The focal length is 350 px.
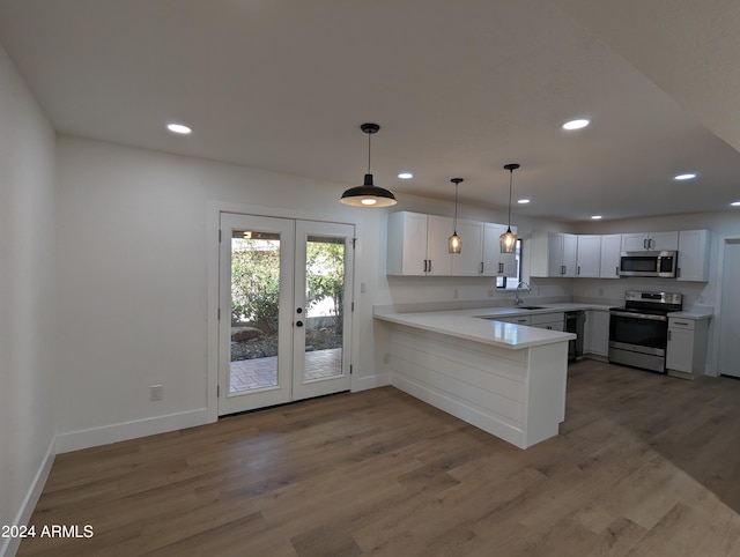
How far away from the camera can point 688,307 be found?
18.7 ft

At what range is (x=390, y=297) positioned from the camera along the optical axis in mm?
4676

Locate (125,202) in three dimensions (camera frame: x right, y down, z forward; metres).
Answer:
(-2.11, -0.65, 3.05)

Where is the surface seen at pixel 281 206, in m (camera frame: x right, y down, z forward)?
(-0.95, -0.78, 3.80)

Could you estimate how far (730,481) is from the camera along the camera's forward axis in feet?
8.64

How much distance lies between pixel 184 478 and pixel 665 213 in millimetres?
7276

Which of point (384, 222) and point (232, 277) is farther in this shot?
point (384, 222)

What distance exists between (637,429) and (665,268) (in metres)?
3.30

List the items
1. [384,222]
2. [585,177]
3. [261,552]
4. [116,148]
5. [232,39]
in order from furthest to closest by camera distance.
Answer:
[384,222] > [585,177] > [116,148] > [261,552] > [232,39]

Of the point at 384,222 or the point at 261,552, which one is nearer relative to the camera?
the point at 261,552

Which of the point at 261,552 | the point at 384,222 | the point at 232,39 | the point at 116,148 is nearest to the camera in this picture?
the point at 232,39

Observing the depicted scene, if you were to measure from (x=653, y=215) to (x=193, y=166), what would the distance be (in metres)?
6.96

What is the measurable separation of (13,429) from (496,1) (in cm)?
305

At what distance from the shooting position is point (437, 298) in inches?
202

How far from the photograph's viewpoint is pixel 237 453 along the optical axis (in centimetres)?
291

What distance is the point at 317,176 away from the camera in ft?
12.8

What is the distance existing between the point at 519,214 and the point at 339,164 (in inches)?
156

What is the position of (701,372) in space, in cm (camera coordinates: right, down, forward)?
(503, 143, 537)

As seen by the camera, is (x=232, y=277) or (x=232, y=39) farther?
(x=232, y=277)

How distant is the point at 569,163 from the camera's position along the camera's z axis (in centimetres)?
323

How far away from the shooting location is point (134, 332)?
10.2 feet

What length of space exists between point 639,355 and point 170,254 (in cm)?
670

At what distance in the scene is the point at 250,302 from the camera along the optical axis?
145 inches
